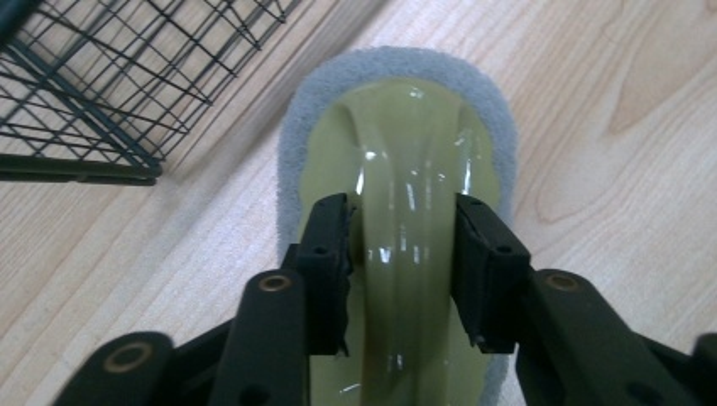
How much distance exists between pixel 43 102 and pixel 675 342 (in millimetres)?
260

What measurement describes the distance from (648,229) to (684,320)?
38mm

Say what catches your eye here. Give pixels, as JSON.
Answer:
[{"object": "scrubber", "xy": [398, 153]}]

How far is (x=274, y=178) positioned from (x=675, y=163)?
5.99 inches

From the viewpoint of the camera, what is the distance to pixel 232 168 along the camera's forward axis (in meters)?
0.141

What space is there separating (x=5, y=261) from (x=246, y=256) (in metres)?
0.095

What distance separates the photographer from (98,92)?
0.130 meters

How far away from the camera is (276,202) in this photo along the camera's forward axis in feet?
0.461

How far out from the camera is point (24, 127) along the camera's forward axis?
0.130m

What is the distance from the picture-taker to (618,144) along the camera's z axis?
13.8 centimetres

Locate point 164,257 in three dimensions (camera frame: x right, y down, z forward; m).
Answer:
(-0.076, 0.021, 0.143)

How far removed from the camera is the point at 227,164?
141mm

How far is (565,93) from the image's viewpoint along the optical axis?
0.138 meters

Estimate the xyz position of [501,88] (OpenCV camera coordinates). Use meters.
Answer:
(0.054, -0.043, 0.139)

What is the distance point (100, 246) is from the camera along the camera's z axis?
143 mm
